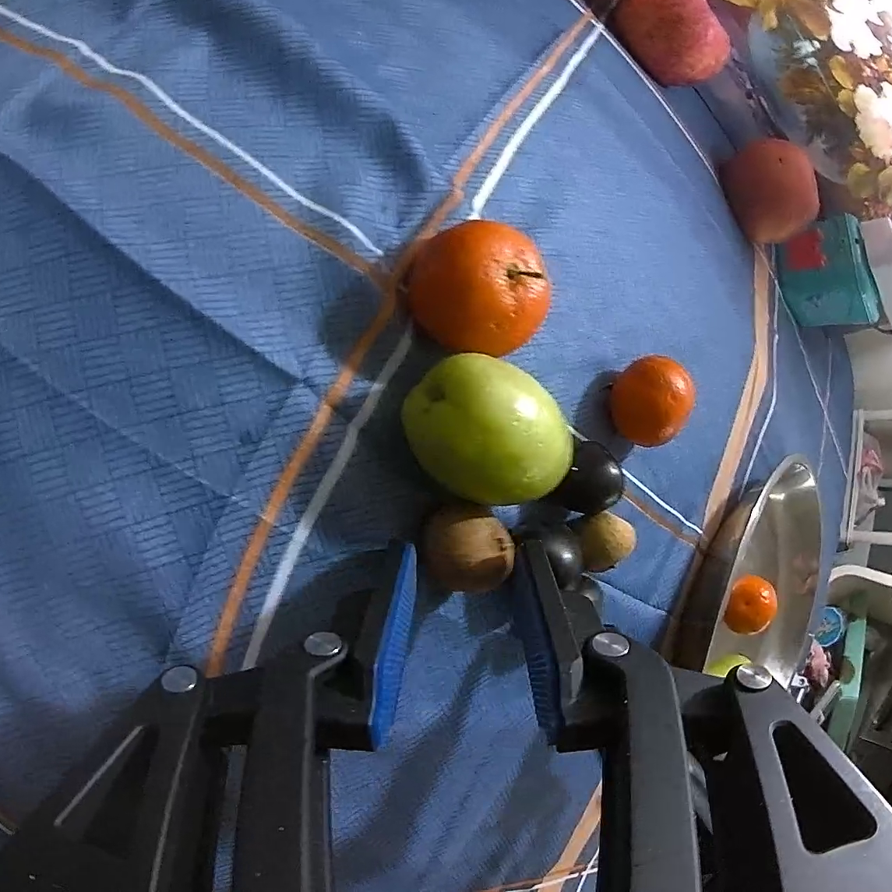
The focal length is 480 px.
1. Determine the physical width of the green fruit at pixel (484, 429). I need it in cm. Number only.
4.5
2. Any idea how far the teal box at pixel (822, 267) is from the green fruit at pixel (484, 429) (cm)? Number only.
36.7
